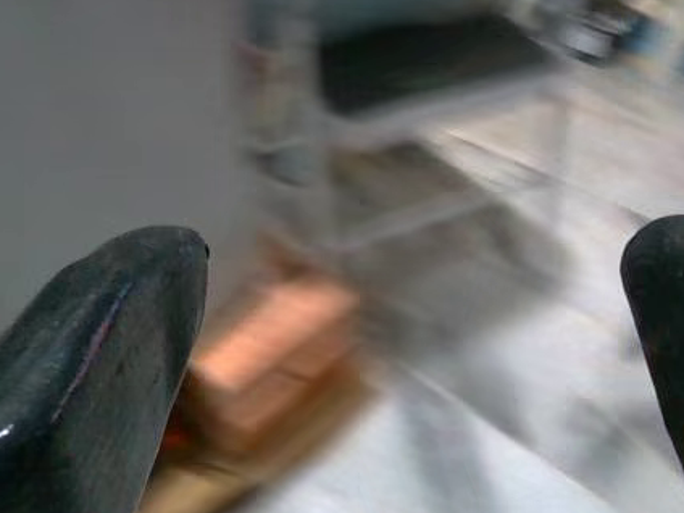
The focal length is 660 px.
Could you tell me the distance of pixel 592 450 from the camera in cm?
89.4

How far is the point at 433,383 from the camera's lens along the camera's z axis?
957mm

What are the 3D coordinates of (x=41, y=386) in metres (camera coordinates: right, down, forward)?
(-0.028, 0.012, 0.063)

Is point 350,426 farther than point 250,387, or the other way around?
point 350,426

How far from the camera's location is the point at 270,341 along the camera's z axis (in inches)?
30.60

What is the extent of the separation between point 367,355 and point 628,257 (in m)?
0.90

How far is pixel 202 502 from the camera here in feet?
2.65

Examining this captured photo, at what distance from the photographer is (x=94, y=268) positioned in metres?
0.08

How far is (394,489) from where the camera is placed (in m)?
0.85

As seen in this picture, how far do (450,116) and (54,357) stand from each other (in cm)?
79.9

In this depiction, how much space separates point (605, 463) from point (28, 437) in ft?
3.10

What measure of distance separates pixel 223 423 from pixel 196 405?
0.170ft

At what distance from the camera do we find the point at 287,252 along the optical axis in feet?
2.85

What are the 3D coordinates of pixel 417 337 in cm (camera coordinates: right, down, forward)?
(11.6, 12.4, 101.3)

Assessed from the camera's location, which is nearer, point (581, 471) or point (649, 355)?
point (649, 355)

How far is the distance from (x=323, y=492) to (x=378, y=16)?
0.62m

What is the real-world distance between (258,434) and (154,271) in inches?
30.50

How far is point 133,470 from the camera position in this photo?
0.08m

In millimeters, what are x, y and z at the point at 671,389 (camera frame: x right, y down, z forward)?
(45, 18, 89)

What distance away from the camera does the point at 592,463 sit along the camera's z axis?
0.88 meters

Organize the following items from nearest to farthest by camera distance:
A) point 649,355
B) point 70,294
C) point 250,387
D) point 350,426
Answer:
point 70,294 → point 649,355 → point 250,387 → point 350,426

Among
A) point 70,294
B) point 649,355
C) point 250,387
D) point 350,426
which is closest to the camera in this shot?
point 70,294

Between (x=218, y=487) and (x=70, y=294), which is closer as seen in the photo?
(x=70, y=294)
